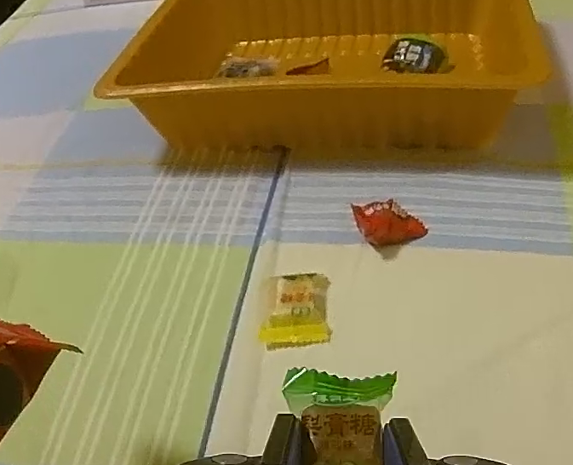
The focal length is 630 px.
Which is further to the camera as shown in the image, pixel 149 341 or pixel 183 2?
pixel 183 2

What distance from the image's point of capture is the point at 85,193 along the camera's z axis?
409mm

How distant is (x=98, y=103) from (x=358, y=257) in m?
0.28

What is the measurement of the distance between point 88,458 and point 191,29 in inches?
13.65

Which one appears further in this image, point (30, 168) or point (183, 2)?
point (183, 2)

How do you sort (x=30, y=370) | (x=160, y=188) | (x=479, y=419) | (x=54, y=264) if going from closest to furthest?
(x=30, y=370) < (x=479, y=419) < (x=54, y=264) < (x=160, y=188)

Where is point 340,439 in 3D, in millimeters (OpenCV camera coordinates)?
(11, 44, 132)

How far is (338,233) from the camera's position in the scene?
0.35 metres

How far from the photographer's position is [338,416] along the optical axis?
0.14 meters

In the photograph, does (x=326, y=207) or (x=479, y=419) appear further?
(x=326, y=207)

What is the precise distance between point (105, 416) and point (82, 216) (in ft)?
0.50

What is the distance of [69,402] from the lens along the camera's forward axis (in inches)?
11.36

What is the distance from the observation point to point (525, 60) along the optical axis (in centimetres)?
33.9

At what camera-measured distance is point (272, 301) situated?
31.4 centimetres

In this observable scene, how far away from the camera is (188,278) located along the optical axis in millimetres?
339

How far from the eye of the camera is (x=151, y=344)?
30.9cm

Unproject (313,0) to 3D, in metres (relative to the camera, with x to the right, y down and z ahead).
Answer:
(0.020, -0.193, 0.504)

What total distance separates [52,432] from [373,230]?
19.0cm

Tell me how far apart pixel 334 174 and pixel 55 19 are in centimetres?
44.4

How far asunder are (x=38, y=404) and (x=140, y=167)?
7.23 inches

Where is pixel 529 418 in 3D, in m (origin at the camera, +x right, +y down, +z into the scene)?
(0.101, 0.077, 0.245)

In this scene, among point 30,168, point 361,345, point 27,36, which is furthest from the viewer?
point 27,36

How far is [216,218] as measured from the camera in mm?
373
